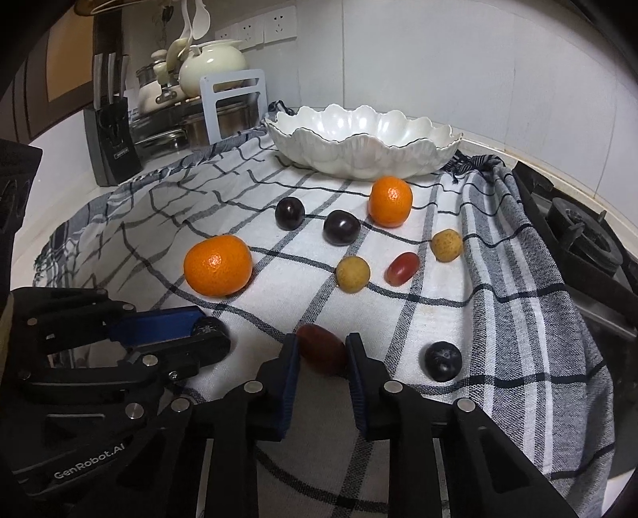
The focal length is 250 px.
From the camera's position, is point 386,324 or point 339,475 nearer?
point 339,475

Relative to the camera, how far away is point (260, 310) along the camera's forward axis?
0.151m

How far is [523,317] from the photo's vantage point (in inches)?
4.70

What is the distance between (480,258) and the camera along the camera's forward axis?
160 millimetres

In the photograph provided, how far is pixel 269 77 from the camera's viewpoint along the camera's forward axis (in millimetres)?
439

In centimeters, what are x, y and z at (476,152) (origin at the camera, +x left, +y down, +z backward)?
(-29.4, -23.2, -36.0)

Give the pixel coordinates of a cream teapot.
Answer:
(211, 64)

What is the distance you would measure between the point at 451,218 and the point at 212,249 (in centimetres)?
22.3

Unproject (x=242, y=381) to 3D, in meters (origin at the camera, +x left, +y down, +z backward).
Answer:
(0.042, 0.057, -0.116)

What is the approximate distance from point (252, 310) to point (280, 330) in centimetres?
2.4

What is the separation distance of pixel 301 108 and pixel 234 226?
0.298m

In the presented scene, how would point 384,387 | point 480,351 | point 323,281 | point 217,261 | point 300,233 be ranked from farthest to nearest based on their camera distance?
point 300,233 > point 323,281 > point 217,261 > point 480,351 > point 384,387

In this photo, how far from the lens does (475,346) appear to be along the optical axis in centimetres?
11.3

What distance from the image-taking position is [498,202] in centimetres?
21.3

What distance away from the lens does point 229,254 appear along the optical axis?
0.141 metres

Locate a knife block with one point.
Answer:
[112, 144]

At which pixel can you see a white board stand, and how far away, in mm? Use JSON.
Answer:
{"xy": [233, 100], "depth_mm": 396}

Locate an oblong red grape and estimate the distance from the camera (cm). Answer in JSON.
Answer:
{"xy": [319, 350], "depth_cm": 11.3}

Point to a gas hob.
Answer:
(579, 247)

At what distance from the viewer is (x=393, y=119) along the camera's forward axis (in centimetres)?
38.4

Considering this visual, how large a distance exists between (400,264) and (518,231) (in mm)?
119

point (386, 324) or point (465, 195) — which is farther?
point (465, 195)
